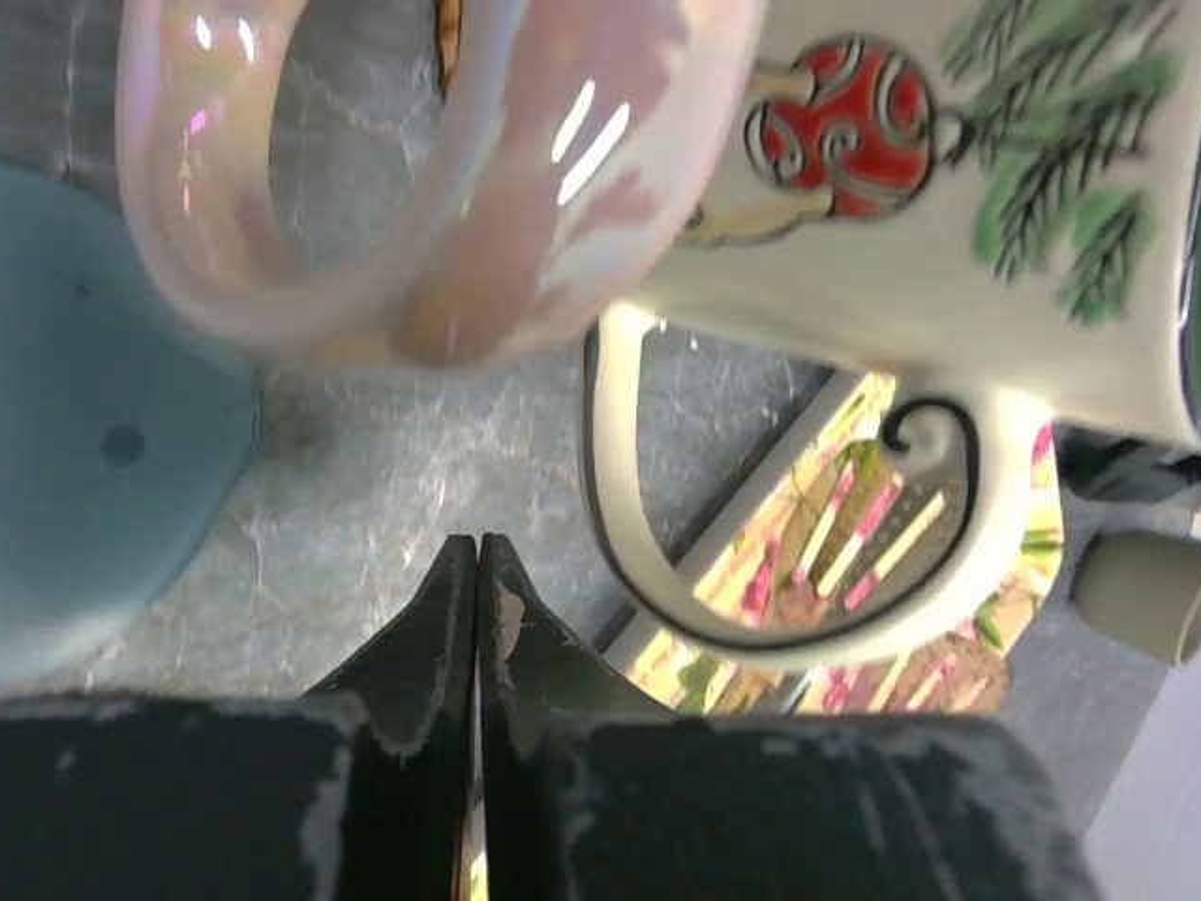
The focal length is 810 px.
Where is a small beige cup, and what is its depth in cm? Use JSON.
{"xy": [1151, 590], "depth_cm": 40.7}
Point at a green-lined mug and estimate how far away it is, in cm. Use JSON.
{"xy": [980, 226], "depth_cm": 8.3}
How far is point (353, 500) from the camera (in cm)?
16.7
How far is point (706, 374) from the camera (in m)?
0.22
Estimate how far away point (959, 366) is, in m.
0.10
